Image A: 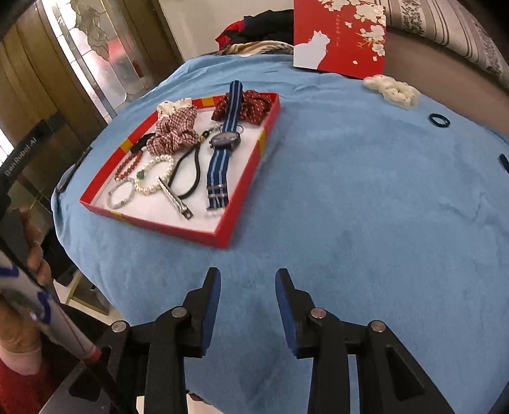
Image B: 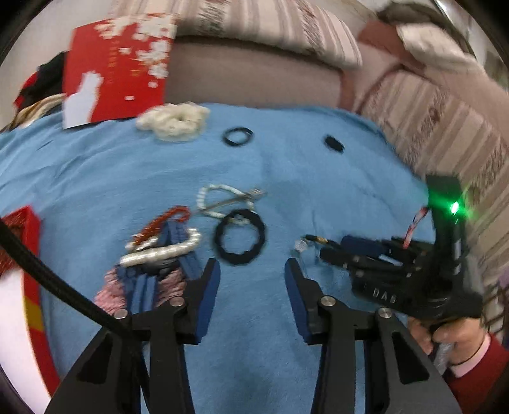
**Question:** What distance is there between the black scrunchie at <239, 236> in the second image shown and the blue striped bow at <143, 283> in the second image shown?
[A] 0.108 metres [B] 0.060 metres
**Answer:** [A] 0.108 metres

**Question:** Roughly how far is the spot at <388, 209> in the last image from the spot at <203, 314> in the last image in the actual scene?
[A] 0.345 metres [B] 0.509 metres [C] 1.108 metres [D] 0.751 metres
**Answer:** [A] 0.345 metres

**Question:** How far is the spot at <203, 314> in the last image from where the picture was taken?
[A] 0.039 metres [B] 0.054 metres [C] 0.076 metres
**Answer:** [C] 0.076 metres

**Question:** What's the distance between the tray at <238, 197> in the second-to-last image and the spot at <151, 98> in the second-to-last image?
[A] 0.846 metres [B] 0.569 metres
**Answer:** [B] 0.569 metres

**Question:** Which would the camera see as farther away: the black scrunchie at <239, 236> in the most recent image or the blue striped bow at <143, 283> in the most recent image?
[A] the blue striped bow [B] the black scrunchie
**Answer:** [B] the black scrunchie

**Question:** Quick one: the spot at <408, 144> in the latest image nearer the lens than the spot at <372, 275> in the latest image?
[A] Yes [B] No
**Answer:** [B] No

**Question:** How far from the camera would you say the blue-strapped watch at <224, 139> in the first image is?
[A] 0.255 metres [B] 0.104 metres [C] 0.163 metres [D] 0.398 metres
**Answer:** [A] 0.255 metres

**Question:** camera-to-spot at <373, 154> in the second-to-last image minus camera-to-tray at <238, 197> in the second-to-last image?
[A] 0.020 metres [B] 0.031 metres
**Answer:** [B] 0.031 metres

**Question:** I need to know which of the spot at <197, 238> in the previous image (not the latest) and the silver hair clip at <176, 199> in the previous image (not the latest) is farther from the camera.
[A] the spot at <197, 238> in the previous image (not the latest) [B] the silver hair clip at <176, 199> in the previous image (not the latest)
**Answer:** [B] the silver hair clip at <176, 199> in the previous image (not the latest)

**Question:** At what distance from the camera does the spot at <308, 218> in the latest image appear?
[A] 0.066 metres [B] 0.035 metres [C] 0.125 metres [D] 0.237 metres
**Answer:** [D] 0.237 metres

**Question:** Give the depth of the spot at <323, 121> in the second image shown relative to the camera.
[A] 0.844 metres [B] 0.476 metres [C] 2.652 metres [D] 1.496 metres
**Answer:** [B] 0.476 metres

